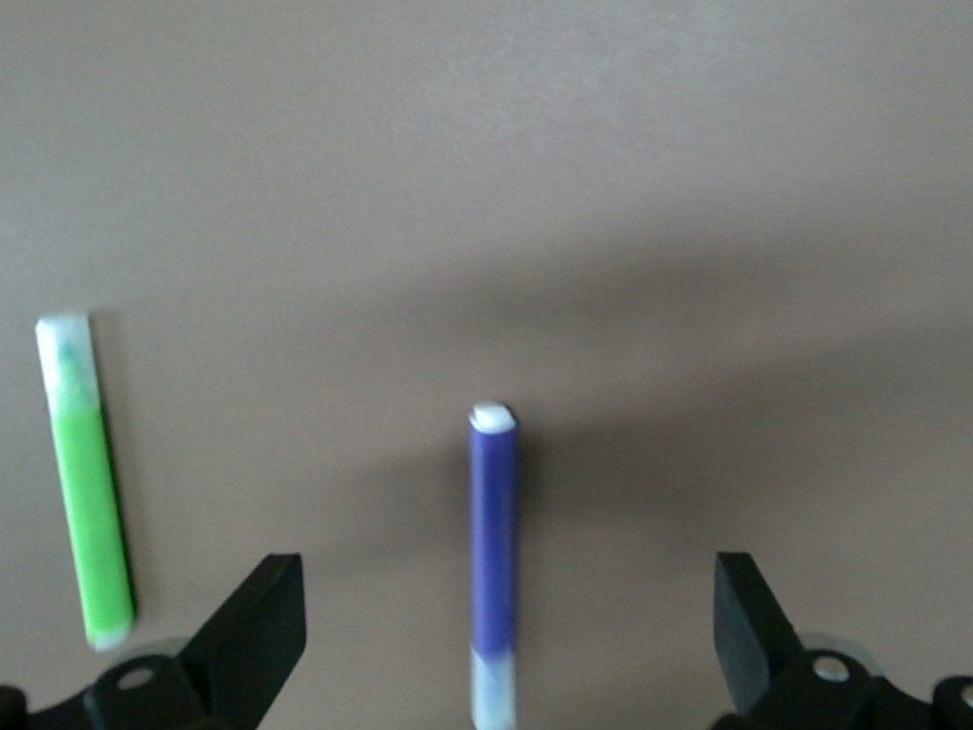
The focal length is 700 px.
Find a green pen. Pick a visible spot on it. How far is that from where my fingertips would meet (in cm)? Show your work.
Where the fingertips would meet: pixel (510, 569), depth ≈ 16.4 cm
Green pen: pixel (63, 335), depth ≈ 25.6 cm
Ahead = object depth − fingertip depth = 25.6 − 16.4 = 9.2 cm
Right of the fingertips ≈ -17.1 cm
Down from the fingertips ≈ -5.1 cm
Distance = √(ahead² + right² + down²) = √(9.2² + (-17.1)² + (-5.1)²) = 20.1 cm
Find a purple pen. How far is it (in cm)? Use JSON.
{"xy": [490, 419], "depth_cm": 24.7}
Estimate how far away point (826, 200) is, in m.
0.227
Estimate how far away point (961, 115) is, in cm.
21.8
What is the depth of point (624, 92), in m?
0.225
